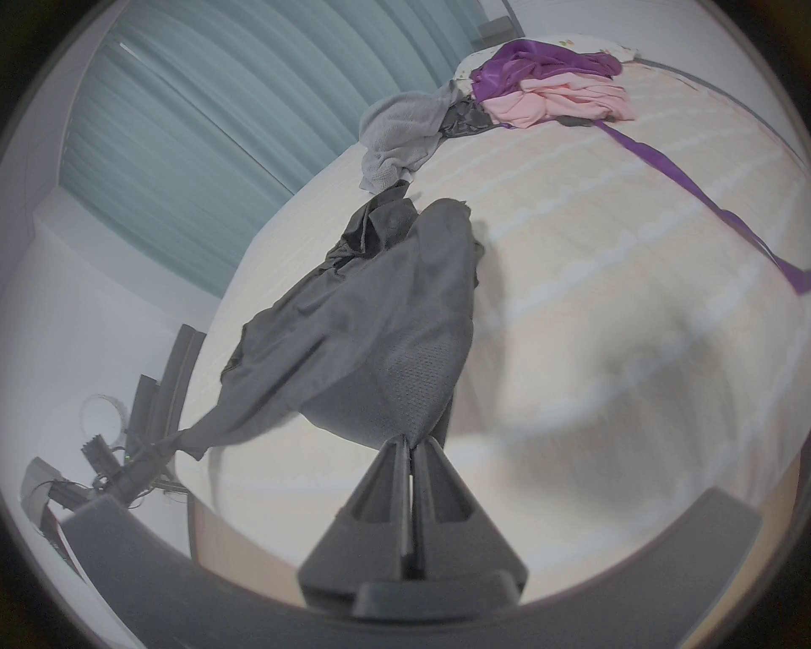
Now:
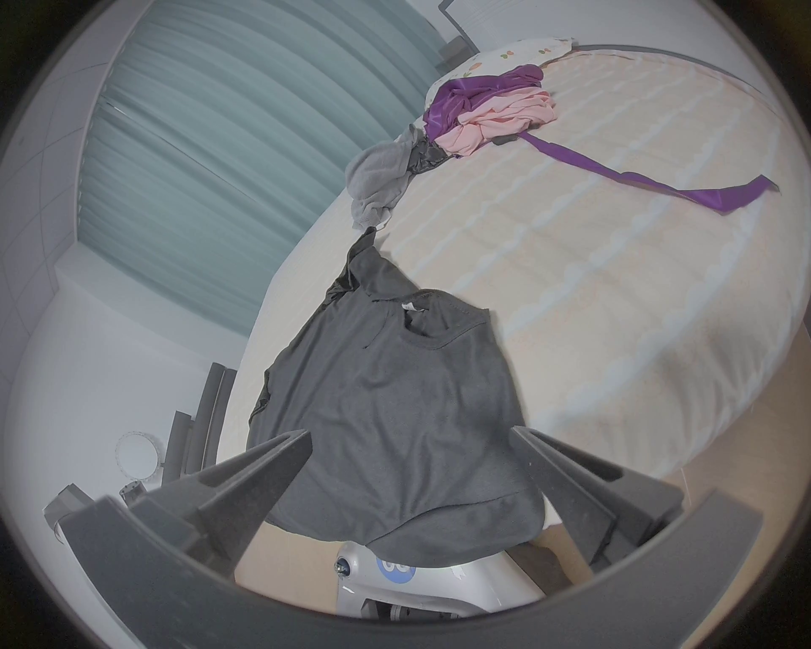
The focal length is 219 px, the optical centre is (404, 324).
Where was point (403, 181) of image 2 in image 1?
[432, 142]
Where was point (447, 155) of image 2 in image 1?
[494, 123]
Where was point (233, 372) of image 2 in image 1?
[203, 334]
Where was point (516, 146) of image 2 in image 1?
[591, 133]
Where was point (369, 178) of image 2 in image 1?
[393, 128]
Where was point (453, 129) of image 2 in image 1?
[511, 93]
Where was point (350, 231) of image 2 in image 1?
[355, 190]
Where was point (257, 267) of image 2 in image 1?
[239, 225]
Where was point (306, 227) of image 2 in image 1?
[299, 186]
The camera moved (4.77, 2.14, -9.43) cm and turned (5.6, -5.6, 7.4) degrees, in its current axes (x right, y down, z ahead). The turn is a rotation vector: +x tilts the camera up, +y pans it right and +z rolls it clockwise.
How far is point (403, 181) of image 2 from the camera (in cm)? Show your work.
Same point in image 1: (432, 142)
Lens distortion: too large to triangulate
Depth ≈ 45.4 cm
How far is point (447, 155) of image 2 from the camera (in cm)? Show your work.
Same point in image 1: (494, 123)
Lens distortion: too large to triangulate
Depth ≈ 39.7 cm
